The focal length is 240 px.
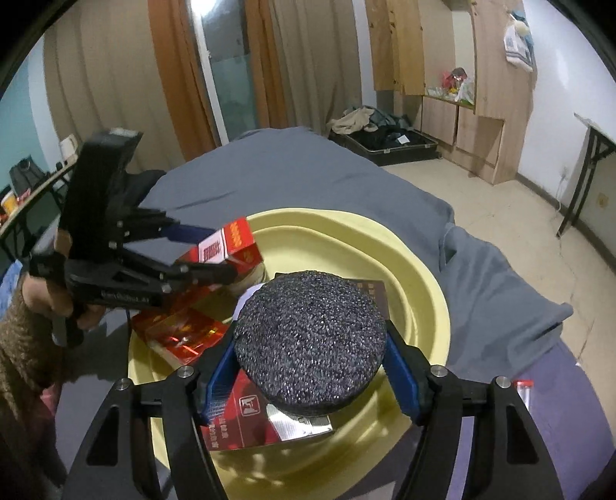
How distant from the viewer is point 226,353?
89 mm

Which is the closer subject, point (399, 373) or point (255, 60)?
point (399, 373)

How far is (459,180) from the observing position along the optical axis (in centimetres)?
139.6

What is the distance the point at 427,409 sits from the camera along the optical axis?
62mm

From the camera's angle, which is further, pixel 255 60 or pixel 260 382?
pixel 255 60

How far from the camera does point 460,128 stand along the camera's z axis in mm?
1185

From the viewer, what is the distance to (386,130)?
1581 mm

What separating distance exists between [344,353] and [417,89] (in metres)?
1.796

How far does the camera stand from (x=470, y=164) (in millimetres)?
1336

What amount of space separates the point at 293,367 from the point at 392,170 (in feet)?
5.721

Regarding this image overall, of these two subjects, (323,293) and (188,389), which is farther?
(323,293)

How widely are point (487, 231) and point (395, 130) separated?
1.047m

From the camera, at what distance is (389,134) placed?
1.595 meters

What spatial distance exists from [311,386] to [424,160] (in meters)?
1.988

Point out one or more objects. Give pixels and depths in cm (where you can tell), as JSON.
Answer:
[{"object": "basin", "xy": [424, 285]}, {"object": "small red-capped bottle", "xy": [524, 392]}, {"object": "box", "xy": [231, 242]}, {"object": "black round-topped jar", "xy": [308, 335], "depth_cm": 9.4}]

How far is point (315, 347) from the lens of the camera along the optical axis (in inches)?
3.55

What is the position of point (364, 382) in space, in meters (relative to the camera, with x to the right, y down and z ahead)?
(0.021, 0.043, 0.081)

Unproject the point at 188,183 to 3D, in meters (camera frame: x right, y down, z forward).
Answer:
(-0.335, -0.231, 0.593)
